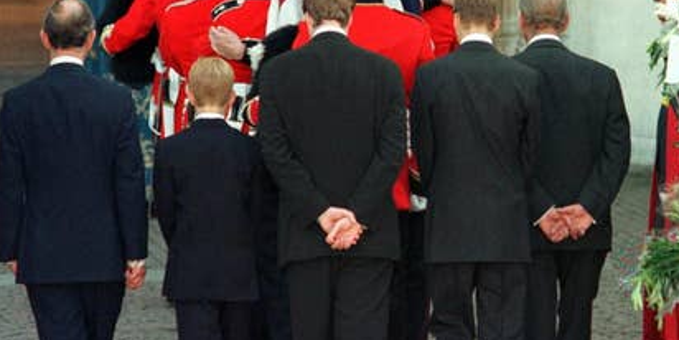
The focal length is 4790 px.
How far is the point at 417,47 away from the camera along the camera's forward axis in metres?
18.2

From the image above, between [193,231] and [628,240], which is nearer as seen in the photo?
[193,231]

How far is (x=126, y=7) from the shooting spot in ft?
73.8

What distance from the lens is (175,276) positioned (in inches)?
687

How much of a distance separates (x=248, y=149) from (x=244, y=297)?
544mm

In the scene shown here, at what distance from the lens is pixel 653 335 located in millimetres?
19187

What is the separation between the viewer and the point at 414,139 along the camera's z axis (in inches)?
684

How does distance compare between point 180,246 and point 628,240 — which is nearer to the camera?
point 180,246

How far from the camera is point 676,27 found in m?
16.4

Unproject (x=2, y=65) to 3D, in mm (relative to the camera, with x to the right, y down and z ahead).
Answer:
(-2652, -823, 37695)

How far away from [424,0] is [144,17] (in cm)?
180

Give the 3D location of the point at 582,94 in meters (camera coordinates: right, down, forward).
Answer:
(0.89, -0.28, 17.63)

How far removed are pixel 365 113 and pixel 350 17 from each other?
18.5 inches

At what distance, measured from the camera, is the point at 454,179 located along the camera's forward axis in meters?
17.1

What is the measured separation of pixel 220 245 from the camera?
57.1 ft

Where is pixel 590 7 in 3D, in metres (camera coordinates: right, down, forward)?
(1.60, -1.03, 30.44)

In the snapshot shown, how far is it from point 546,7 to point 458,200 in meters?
1.08

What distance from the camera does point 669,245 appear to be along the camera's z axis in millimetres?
16839

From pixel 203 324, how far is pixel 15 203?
0.91m

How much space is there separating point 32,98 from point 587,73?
83.0 inches
